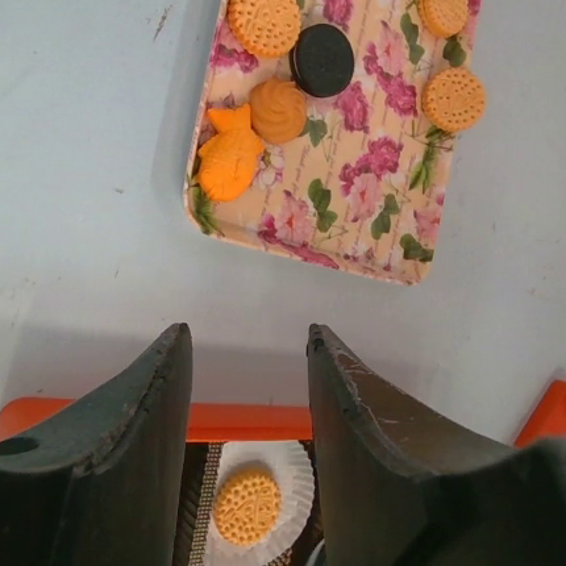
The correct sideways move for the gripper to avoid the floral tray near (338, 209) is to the left.
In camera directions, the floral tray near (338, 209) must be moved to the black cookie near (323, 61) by 0.01 m left, 0.09 m up and 0.03 m back.
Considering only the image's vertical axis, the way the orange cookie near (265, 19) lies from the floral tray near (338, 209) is up.
